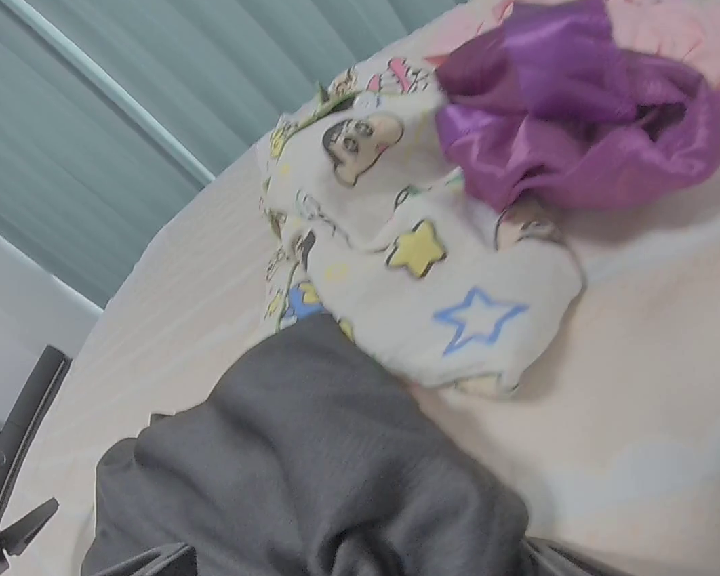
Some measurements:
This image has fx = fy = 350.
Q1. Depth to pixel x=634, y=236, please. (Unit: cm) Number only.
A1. 12.2

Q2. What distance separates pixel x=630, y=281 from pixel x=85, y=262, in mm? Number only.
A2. 2693

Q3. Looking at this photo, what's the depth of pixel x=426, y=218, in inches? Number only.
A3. 5.5

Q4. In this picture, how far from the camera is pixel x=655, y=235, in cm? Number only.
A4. 11.6

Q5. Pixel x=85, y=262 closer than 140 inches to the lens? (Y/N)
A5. Y

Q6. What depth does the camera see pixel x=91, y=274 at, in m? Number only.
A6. 2.062

